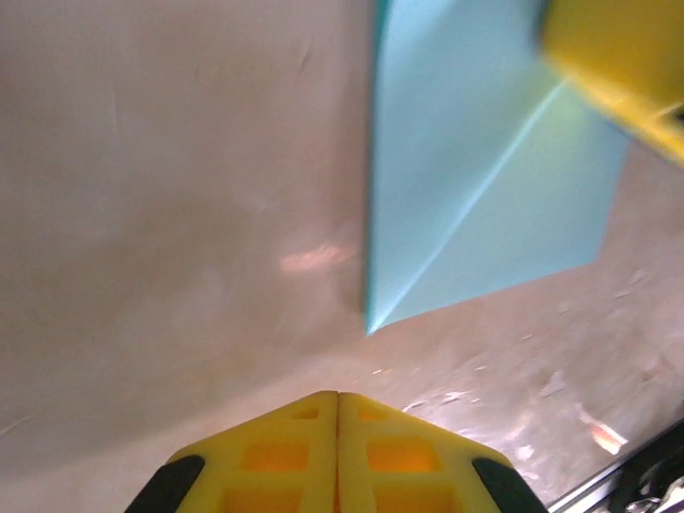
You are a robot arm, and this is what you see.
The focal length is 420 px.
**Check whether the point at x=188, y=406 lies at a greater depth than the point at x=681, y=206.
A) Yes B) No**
B

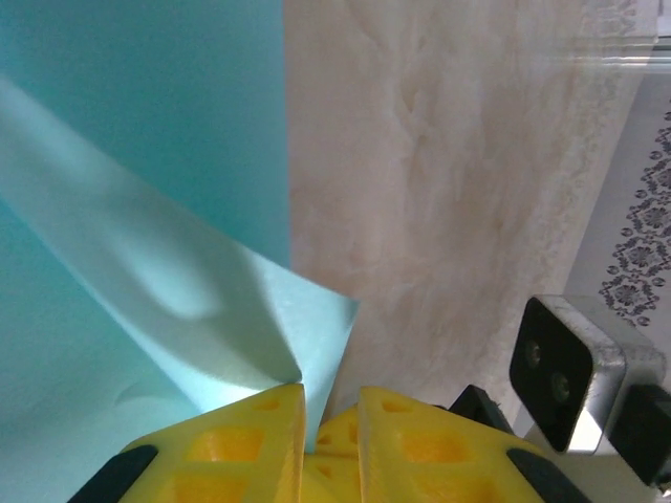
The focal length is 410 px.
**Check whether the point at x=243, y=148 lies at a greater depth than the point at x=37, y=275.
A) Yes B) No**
A

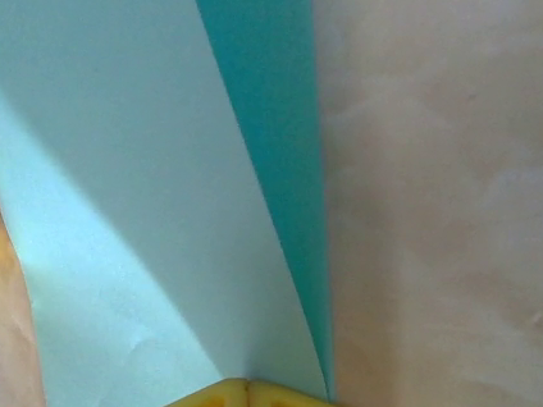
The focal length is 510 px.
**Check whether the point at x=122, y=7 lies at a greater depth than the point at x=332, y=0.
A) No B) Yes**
B

